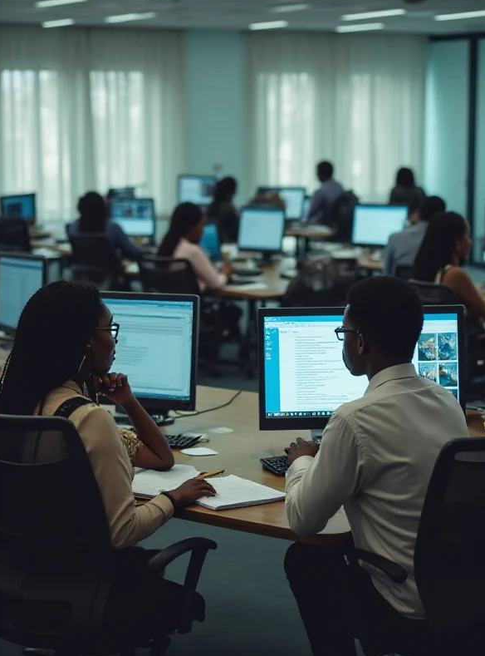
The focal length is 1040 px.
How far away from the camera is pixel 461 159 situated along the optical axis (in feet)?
45.3

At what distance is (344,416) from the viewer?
2262mm

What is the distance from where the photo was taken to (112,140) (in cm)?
1283

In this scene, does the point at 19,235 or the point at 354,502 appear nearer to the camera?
the point at 354,502

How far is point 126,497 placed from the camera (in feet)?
7.72

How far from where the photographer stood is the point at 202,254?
21.6 feet

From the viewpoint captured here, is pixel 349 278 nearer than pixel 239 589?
No

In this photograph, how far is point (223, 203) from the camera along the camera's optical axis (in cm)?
980

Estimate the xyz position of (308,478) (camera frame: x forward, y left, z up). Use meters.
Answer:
(2.32, -0.15, -0.33)

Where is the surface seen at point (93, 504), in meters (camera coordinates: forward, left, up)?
(2.28, 0.32, -0.38)

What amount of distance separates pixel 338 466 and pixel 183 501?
1.65 ft

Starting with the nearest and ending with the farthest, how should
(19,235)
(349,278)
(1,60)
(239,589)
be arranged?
1. (239,589)
2. (349,278)
3. (19,235)
4. (1,60)

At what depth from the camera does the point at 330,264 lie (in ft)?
20.6

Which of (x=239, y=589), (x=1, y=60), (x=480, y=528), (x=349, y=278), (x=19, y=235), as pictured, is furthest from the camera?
(x=1, y=60)

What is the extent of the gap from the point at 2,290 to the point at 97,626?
8.00 ft

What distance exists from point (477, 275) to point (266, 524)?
10.4m

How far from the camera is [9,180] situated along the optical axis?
40.5 feet

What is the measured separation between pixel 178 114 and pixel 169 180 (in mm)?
831

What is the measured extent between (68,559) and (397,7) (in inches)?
369

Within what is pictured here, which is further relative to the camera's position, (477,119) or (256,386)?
(477,119)

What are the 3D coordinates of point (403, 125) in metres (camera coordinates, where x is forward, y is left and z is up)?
(14.15, -2.18, 2.73)

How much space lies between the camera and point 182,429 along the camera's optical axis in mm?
3358

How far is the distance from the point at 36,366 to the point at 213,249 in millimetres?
5672
